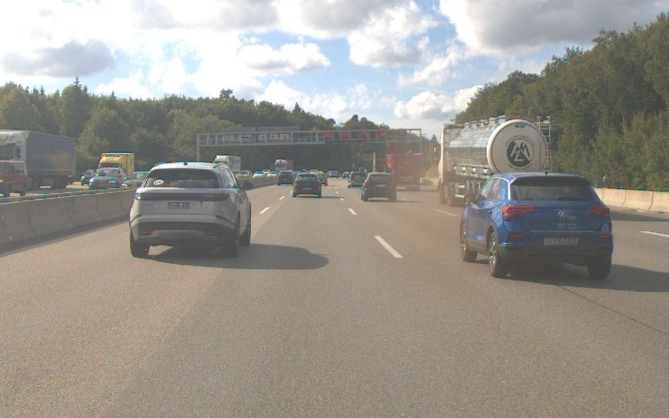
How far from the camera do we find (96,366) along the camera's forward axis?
7.60 meters

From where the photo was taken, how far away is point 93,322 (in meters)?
9.90

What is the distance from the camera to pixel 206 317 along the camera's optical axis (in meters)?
10.2

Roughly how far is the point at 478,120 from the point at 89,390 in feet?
115

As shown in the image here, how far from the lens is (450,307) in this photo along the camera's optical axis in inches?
441

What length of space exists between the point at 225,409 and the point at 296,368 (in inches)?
54.1

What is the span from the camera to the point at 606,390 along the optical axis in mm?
6948

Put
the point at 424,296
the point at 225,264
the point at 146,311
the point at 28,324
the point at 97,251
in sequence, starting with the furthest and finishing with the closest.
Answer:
1. the point at 97,251
2. the point at 225,264
3. the point at 424,296
4. the point at 146,311
5. the point at 28,324

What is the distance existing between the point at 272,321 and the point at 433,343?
1888mm

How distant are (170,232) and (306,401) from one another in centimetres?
880

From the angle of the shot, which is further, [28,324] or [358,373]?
[28,324]

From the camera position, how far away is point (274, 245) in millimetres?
20132

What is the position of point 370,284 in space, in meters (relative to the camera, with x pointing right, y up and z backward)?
(0.50, -1.00, -13.43)

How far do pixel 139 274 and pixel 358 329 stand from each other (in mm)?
5709

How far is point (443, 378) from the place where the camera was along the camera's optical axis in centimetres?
735

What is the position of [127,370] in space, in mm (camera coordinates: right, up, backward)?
(-1604, -1194, -7498)

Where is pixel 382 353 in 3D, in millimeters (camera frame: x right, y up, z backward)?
(417, -1189, -8395)

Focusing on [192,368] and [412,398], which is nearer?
[412,398]

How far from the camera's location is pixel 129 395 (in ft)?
22.0

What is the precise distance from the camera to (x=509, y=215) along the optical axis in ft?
43.8

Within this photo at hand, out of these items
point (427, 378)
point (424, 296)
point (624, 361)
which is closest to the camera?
point (427, 378)

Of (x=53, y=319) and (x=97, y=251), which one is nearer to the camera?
(x=53, y=319)

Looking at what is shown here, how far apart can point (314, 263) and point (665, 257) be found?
6875 mm
